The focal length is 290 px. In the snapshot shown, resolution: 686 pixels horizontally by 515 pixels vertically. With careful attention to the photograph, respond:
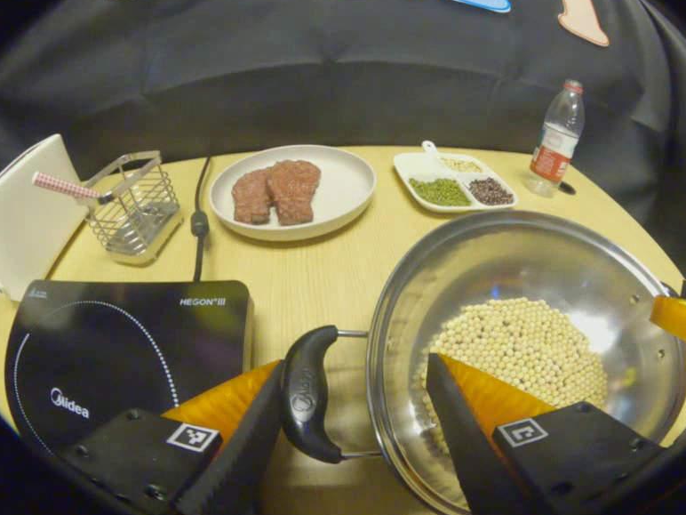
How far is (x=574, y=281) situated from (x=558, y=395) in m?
0.12

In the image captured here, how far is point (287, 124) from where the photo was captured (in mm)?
434

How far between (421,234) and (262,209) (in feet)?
0.62

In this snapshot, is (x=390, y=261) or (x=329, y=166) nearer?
(x=390, y=261)

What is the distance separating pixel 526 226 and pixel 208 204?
1.250ft

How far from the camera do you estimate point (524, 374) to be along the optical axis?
16.7 centimetres

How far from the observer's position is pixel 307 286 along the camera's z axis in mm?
261

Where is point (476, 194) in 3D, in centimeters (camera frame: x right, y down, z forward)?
(18.0, -9.5, 34.4)

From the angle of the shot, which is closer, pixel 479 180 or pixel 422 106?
pixel 479 180

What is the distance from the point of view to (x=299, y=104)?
1.337 ft

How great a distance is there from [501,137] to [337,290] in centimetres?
49.7

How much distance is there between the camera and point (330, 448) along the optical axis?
0.10m

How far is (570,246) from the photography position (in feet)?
0.65

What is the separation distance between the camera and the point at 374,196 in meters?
0.36

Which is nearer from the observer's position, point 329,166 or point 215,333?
point 215,333

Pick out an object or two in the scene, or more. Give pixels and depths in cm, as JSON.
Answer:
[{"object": "beans", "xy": [520, 349], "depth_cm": 18.4}, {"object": "induction cooktop", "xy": [126, 353], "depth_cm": 14.3}]

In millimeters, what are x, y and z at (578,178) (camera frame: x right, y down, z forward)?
(510, -184, 434)

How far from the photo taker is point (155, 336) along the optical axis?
0.513 ft
